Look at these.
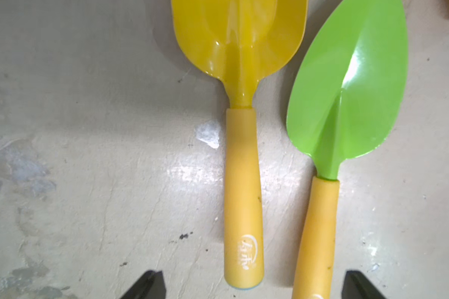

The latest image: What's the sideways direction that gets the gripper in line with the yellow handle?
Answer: right
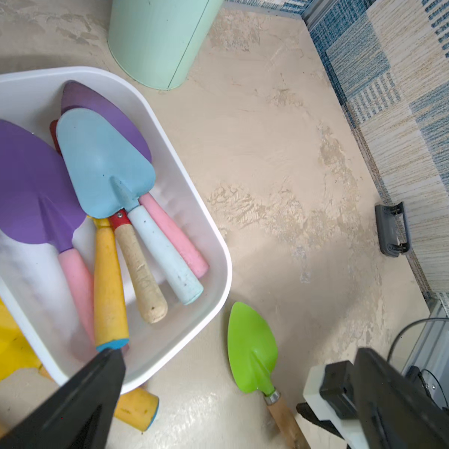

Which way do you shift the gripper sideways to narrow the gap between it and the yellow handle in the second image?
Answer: left
